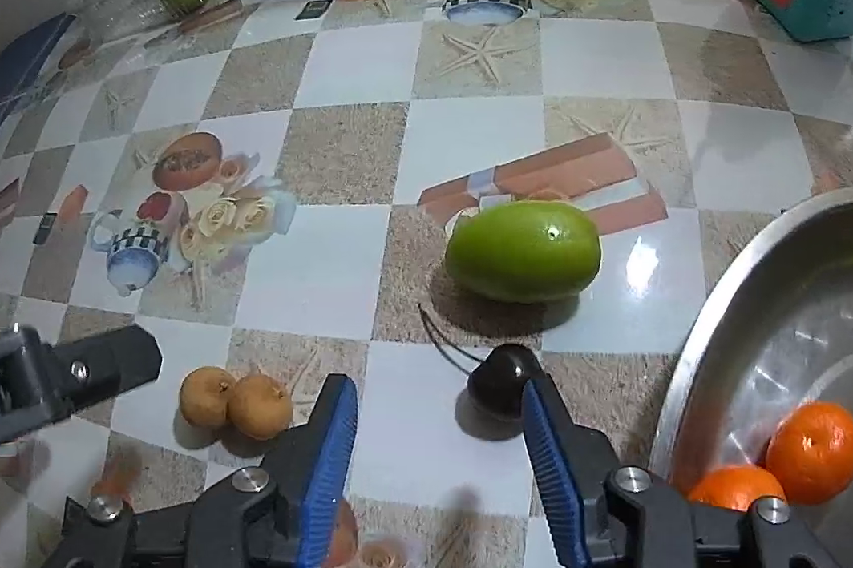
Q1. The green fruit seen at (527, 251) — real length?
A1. It's 5.5 cm long.

